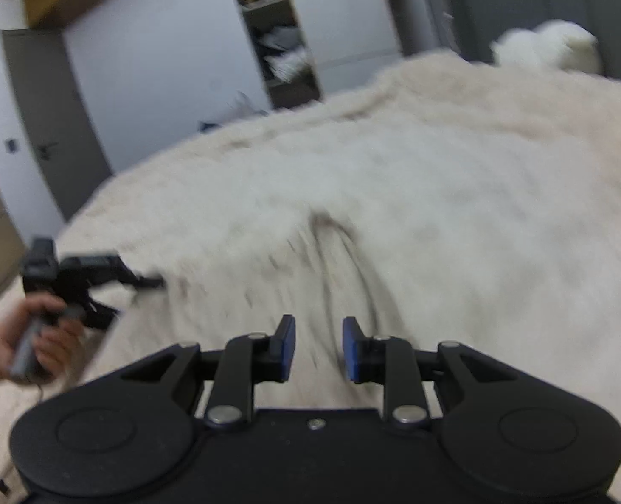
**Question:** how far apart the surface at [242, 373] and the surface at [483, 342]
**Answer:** About 7.8 inches.

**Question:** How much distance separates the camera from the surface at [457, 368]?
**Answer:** About 2.9 inches.

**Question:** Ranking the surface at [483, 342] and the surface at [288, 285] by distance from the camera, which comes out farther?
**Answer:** That would be the surface at [288, 285].

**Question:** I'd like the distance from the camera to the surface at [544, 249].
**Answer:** It's roughly 9.7 inches from the lens.

